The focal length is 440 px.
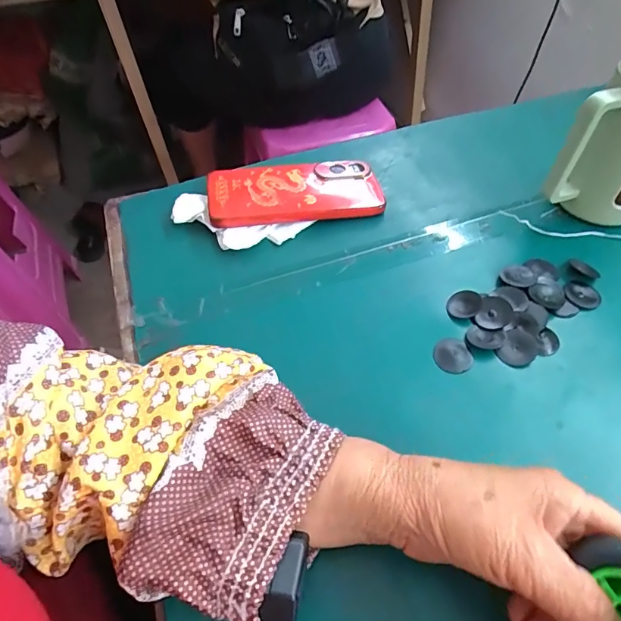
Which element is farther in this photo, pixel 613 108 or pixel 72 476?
pixel 613 108

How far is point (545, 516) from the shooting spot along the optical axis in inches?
7.75

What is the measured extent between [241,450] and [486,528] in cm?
11.4

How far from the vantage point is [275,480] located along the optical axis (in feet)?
0.680

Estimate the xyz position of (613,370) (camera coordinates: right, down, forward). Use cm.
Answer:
(21.6, 4.3, 31.4)

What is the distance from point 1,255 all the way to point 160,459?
0.895m

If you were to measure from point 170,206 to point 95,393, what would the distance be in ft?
0.733

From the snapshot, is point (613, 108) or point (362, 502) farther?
point (613, 108)

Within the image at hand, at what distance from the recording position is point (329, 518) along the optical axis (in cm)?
21.5

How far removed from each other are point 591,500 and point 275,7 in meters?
0.739

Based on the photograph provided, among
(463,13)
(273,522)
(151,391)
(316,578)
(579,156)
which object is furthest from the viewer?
(463,13)

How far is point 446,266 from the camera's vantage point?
1.234 ft

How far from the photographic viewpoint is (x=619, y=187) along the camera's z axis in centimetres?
36.8

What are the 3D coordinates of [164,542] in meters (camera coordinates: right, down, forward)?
(-0.061, 0.098, 0.185)

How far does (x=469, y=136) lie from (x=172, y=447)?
443 millimetres

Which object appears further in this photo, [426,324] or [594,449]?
[426,324]

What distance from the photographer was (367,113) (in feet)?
3.038

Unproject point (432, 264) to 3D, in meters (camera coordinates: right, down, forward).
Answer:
(0.104, -0.039, 0.376)

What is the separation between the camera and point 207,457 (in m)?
0.214

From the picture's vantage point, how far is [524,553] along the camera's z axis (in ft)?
0.586

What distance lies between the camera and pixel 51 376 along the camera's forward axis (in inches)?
8.49

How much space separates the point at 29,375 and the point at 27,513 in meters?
0.063

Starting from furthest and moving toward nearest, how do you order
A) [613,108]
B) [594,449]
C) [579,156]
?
[579,156], [613,108], [594,449]
